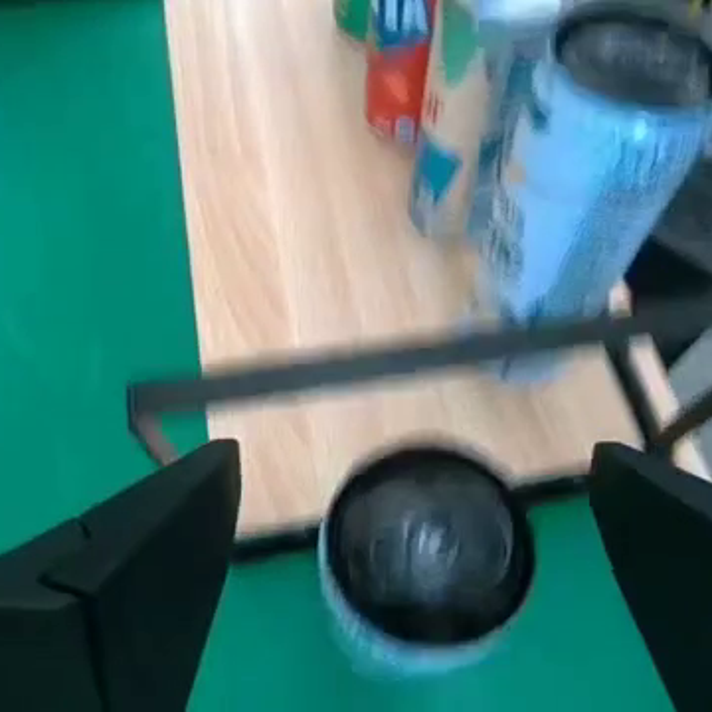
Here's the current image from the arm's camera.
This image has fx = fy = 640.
Suppose a depth sensor read the red can near column 402, row 38 as exactly as far away as the dark lid near column 428, row 534, and the reading for the dark lid near column 428, row 534 was accurate. Was the reading for the red can near column 402, row 38 too low or too high? too low
Compared with the dark lid near column 428, row 534, does the red can near column 402, row 38 have more room between it and the photo's top edge? no
